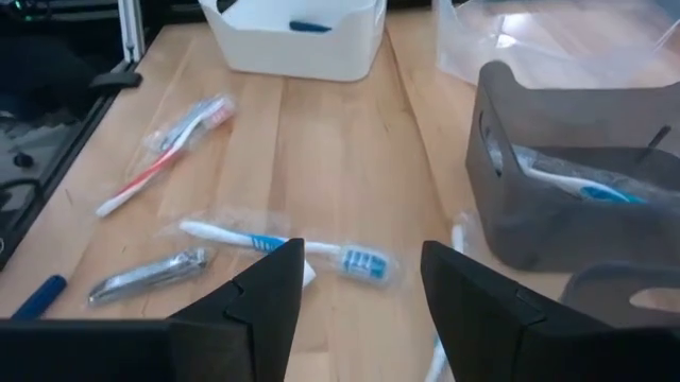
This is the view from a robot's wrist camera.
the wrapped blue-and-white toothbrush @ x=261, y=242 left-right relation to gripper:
left
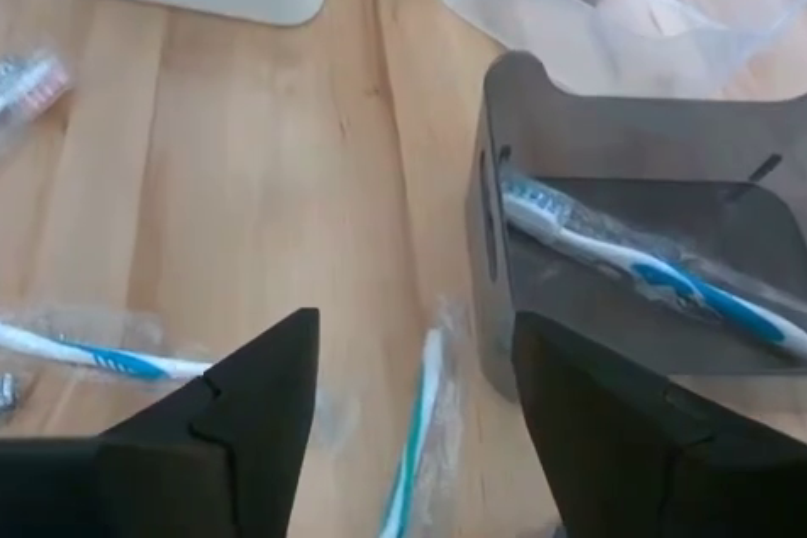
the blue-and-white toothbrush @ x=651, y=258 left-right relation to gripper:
right
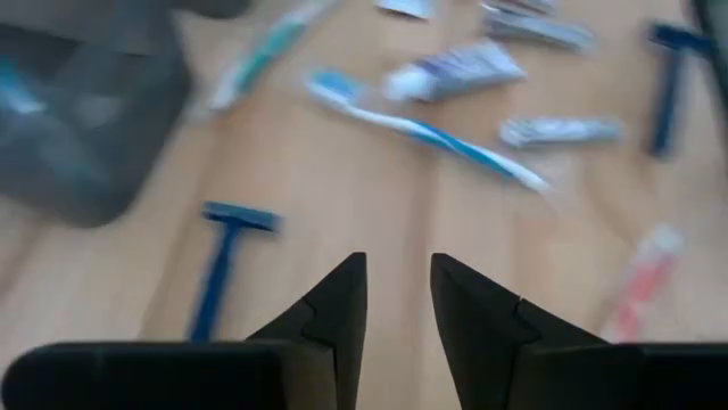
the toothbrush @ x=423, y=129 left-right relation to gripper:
right
